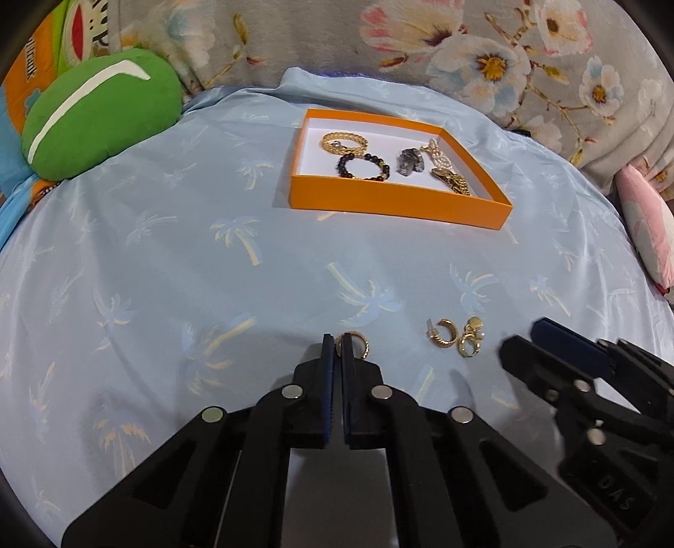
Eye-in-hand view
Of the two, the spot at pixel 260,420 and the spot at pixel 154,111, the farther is the spot at pixel 154,111.
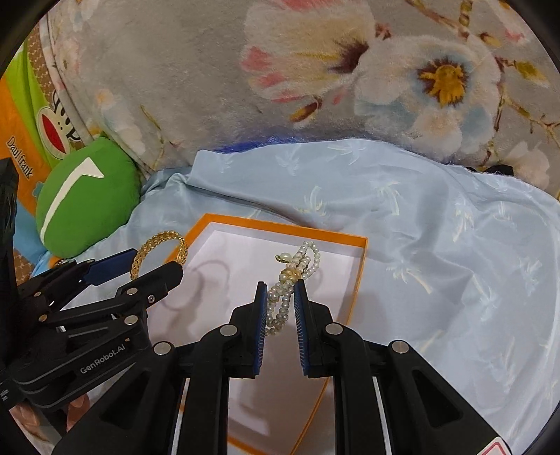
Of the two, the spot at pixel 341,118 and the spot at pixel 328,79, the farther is the spot at pixel 341,118.
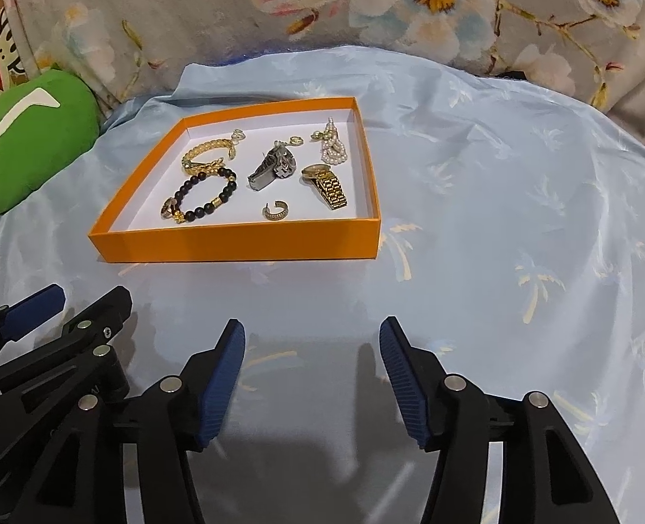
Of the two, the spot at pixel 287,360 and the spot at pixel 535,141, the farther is the spot at pixel 535,141.
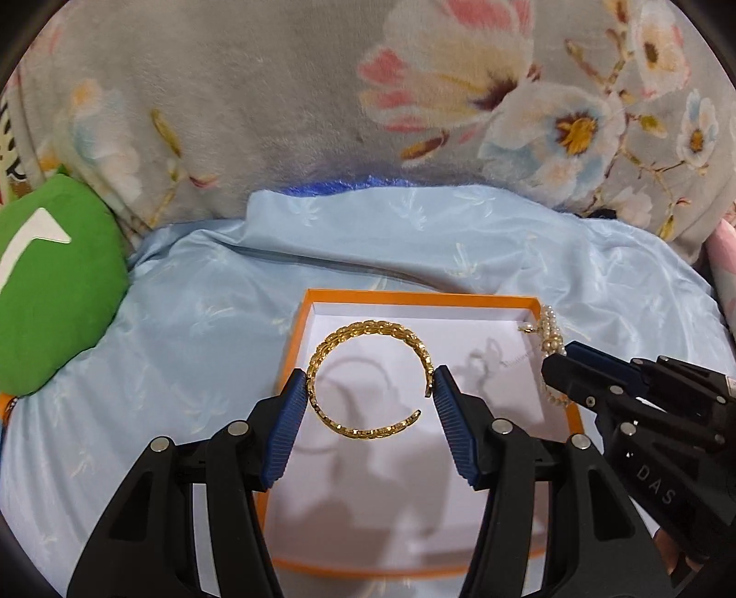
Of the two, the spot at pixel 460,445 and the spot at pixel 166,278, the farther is the spot at pixel 166,278.
